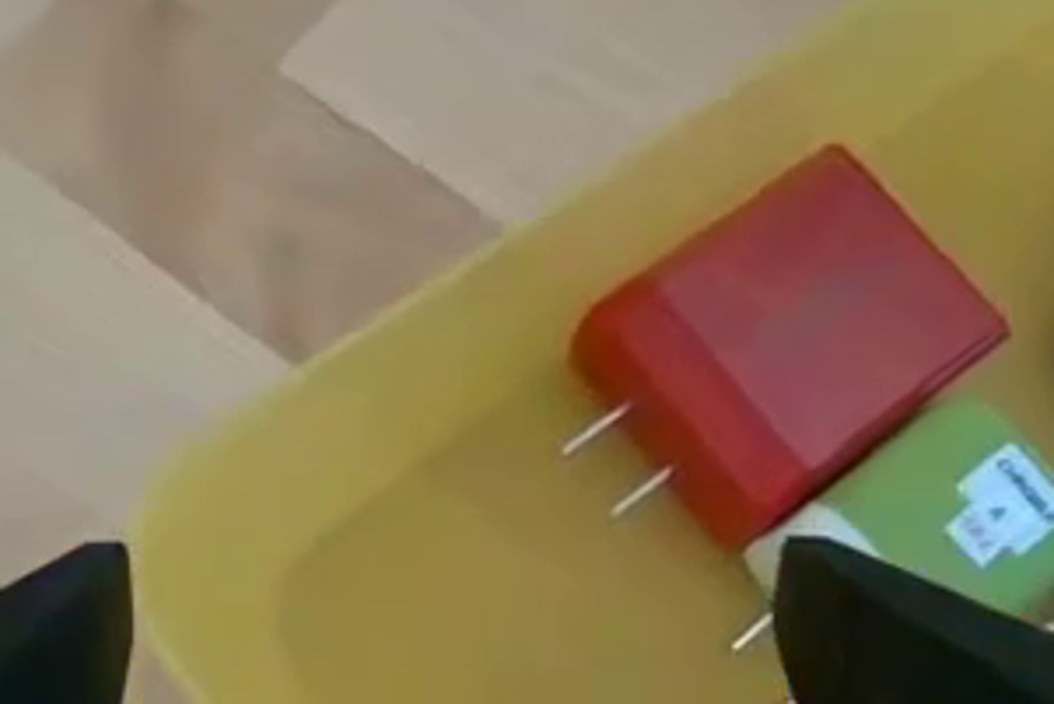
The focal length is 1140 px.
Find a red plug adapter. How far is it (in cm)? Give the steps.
Location: (761, 355)
Opposite edges: (645, 451), (917, 224)
Size in pixels = sqrt((917 - 645)^2 + (451 - 224)^2) = 354 px
Physical size: about 5.9 cm
Distance = focal length * physical size / size in pixels = 1140 * 5.9 / 354 = 19.0 cm
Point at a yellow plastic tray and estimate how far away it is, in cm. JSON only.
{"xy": [442, 642], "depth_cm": 20.1}
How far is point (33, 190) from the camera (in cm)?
22.6
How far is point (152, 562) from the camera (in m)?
0.204
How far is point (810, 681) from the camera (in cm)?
10.0
